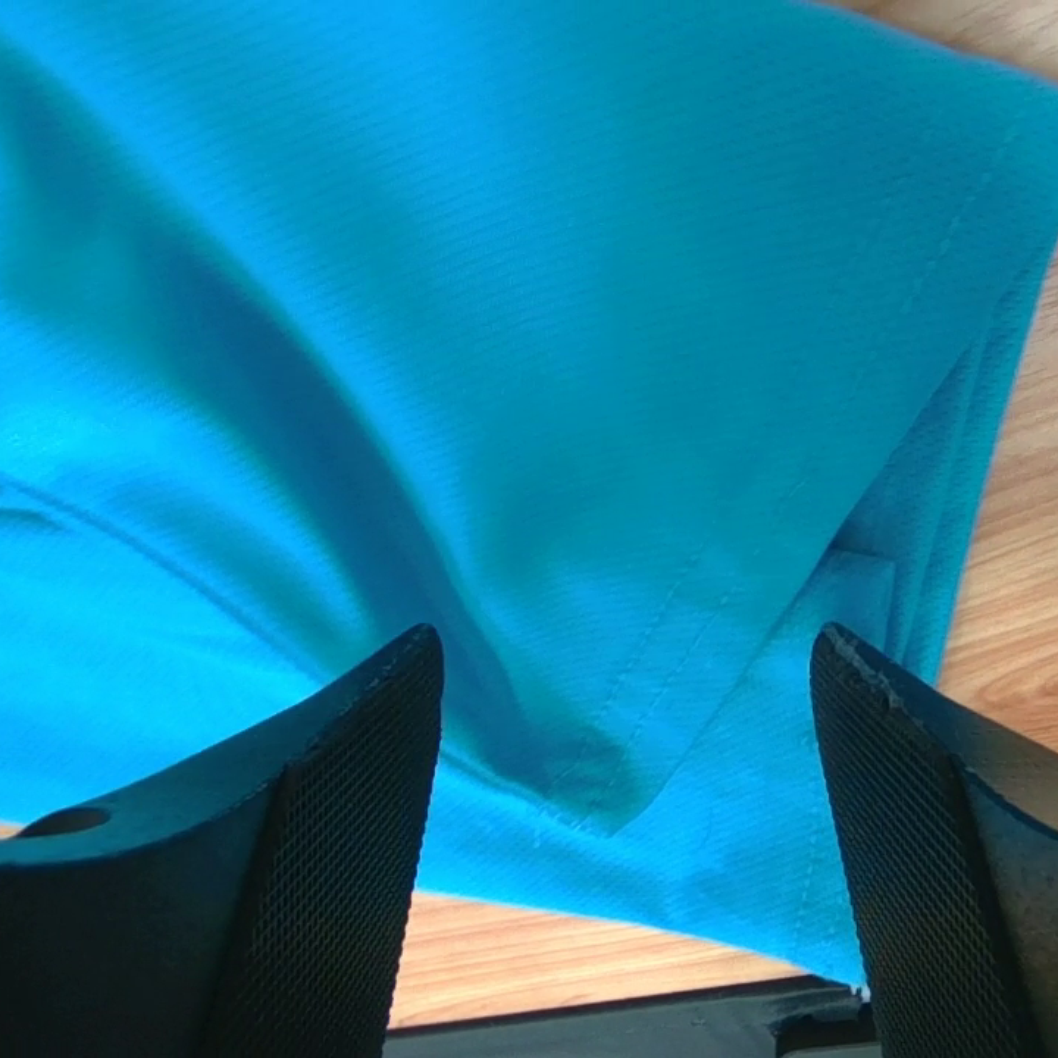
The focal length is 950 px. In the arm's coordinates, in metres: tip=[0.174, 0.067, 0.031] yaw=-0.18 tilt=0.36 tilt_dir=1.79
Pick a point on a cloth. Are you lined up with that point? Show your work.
Cloth: at (285, 325)
Spot straight below the gripper: (648, 572)
Gap right in the picture ≈ -0.057 m
Gap up in the picture ≈ 0.043 m
Picture right, in the arm's axes = (cos(yaw), sin(yaw)) = (cos(-0.18), sin(-0.18)) = (0.984, -0.179)
Picture up, in the arm's axes = (-sin(yaw), cos(yaw)) = (0.179, 0.984)
Move = gap right × picture right + gap up × picture up = -0.057 × (0.984, -0.179) + 0.043 × (0.179, 0.984) = (-0.048, 0.053) m
New position = tip + move = (0.174, 0.067) + (-0.048, 0.053) = (0.126, 0.120) m
Distance to move = √((-0.048)² + 0.053²) = 0.072 m
Lined up (within 0.02 m)? 0.072 ≥ 0.02, so no
